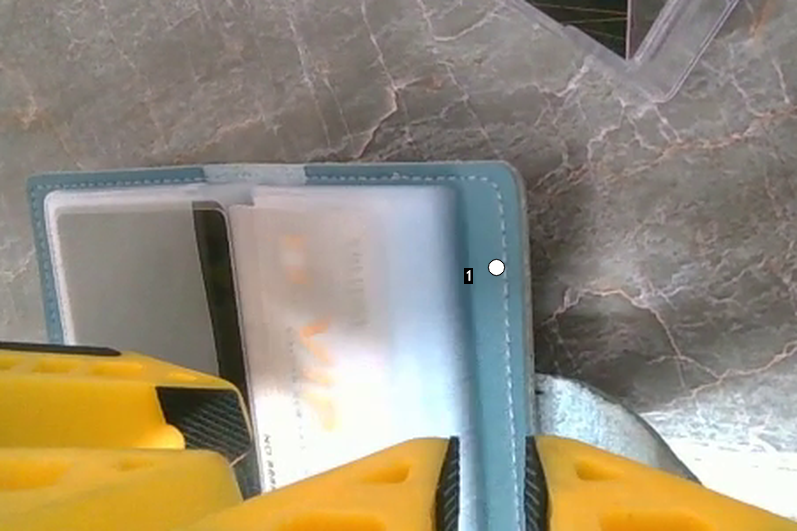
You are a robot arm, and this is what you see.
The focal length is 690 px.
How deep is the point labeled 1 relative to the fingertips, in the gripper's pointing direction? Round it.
About 4 centimeters, forward only.
